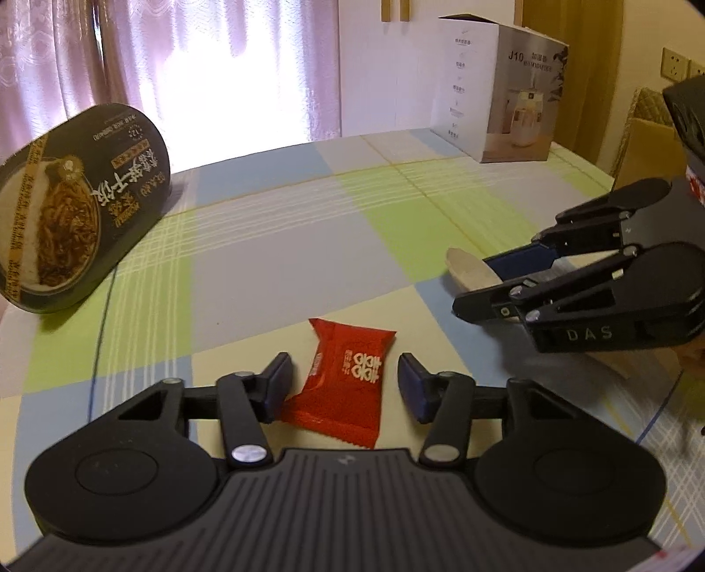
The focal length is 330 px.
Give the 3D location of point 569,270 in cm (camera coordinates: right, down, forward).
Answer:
(17.9, -0.9, 22.2)

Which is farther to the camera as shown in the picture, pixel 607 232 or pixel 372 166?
pixel 372 166

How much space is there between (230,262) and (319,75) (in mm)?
1103

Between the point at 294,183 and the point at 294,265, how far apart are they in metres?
0.13

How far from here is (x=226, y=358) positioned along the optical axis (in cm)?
17.2

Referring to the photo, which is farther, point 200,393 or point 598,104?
point 598,104

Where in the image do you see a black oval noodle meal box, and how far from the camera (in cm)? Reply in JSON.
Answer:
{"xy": [75, 211], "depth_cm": 18.5}

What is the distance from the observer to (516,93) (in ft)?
1.00

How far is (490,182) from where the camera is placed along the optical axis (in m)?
0.33

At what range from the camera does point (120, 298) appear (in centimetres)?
20.3

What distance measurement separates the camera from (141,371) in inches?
6.36

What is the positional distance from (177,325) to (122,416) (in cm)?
12.9

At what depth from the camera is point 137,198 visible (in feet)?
0.80

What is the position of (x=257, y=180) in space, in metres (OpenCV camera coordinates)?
(-0.094, -0.106, 0.327)

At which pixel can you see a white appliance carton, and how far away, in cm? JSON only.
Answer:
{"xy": [502, 88], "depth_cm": 30.0}

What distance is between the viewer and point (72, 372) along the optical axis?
0.505ft

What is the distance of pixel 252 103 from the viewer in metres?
1.02

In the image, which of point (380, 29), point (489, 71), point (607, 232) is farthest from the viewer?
point (380, 29)

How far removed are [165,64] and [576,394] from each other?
1.25m

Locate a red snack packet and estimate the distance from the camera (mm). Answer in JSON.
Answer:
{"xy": [348, 378], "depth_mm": 152}
